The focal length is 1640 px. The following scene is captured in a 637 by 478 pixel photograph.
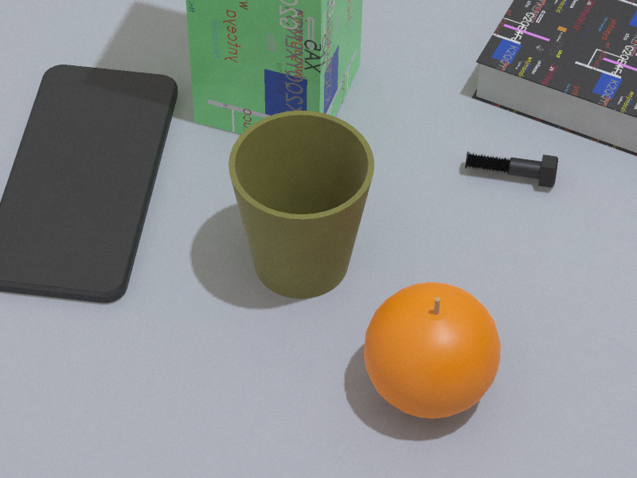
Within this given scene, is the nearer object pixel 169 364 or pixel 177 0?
pixel 169 364

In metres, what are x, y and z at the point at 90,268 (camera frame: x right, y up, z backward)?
(-0.117, -0.015, -0.840)

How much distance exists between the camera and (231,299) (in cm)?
83.9

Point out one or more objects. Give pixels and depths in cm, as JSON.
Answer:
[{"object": "phone", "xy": [84, 182], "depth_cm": 87.7}, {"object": "cup", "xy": [301, 182], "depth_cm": 84.7}]

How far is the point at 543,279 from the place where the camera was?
84.9 cm

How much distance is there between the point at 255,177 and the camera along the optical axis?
0.828 meters

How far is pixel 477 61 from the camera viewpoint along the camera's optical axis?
2.981 ft

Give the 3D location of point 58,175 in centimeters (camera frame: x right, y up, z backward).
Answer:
(-14.0, 3.4, -88.0)

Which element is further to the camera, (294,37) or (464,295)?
(294,37)

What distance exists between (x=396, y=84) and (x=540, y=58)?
84mm

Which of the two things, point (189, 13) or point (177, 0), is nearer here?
point (189, 13)

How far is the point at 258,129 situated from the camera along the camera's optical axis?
81.2cm

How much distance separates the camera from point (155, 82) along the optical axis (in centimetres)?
92.5

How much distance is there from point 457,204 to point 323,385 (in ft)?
0.454

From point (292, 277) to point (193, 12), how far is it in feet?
0.490

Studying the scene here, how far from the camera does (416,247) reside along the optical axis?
0.862 meters

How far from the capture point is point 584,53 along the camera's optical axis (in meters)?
0.913

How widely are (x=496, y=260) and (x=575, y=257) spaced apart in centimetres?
4.2
